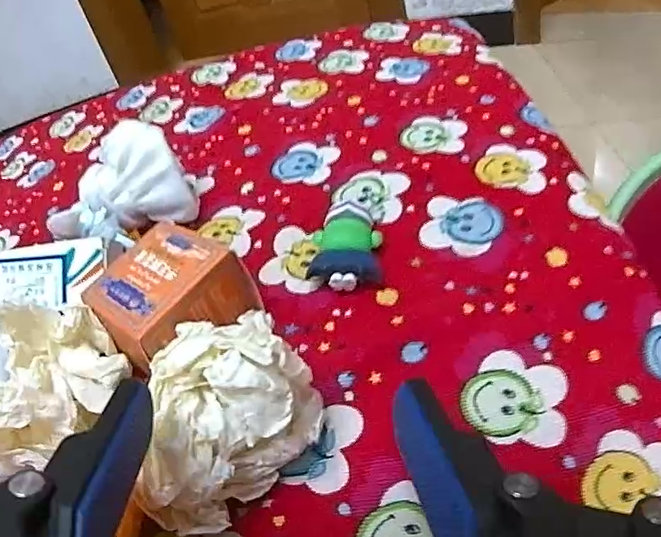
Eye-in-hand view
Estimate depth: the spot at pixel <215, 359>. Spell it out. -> One hundred thirty-two millimetres
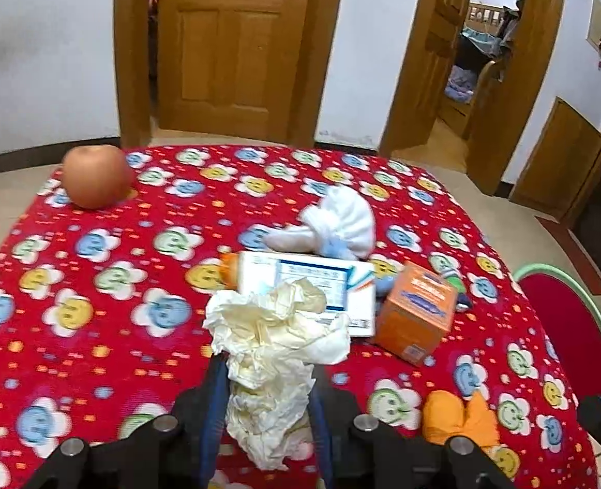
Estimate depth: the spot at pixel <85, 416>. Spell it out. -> One hundred thirty-one millimetres
